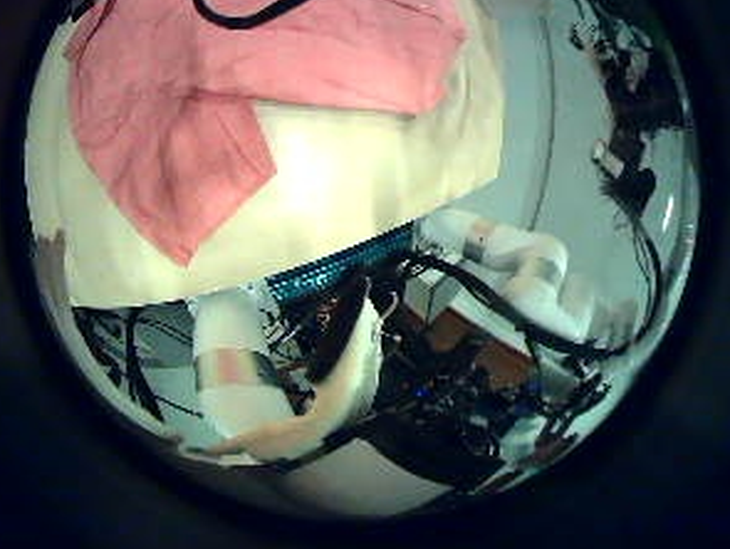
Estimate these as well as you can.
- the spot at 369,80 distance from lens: 126 millimeters
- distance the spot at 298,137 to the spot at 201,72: 115 millimeters
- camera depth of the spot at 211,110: 81 millimeters
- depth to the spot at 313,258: 257 millimeters
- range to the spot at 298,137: 146 millimeters
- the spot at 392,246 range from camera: 412 millimeters
